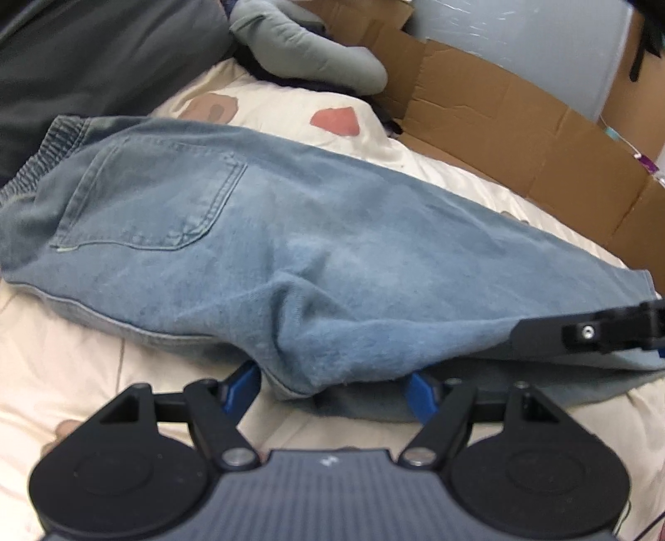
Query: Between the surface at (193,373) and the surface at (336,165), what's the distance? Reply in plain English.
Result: About 25.1 centimetres apart.
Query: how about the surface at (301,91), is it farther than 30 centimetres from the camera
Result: yes
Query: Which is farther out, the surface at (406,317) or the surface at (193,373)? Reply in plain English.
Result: The surface at (406,317), it's more distant.
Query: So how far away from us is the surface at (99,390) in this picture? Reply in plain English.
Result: Around 13.6 centimetres.
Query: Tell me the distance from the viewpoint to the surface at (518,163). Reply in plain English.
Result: Close to 49.0 centimetres.
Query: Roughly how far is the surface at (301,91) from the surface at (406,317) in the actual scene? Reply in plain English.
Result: Just about 34.7 centimetres.
